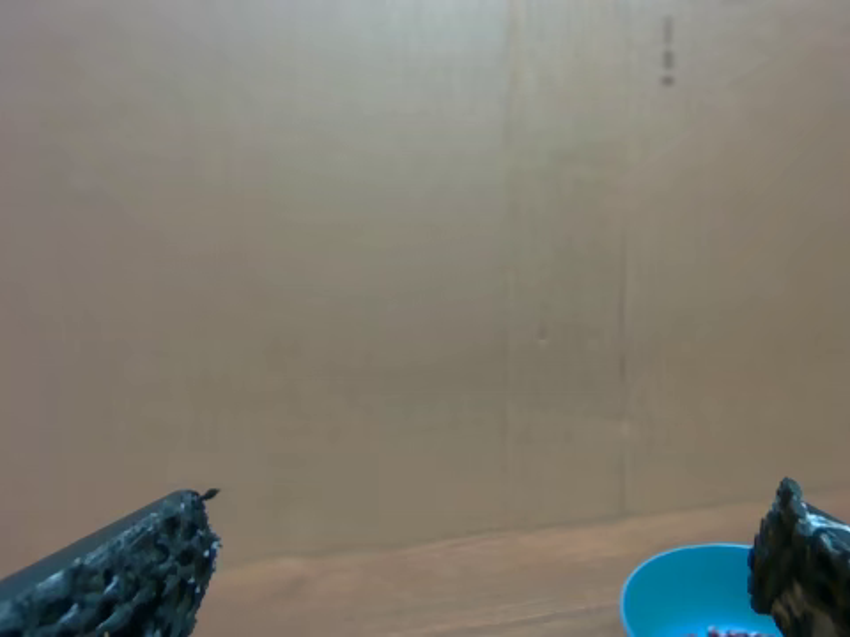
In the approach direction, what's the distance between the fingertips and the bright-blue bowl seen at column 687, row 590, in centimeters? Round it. approx. 22 cm
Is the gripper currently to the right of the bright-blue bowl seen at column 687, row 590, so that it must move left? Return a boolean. false
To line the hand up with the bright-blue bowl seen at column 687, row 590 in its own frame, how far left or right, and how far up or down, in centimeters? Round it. 14 cm to the right, 29 cm down
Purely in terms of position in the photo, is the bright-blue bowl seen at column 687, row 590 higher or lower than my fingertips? lower
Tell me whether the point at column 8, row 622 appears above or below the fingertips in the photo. below
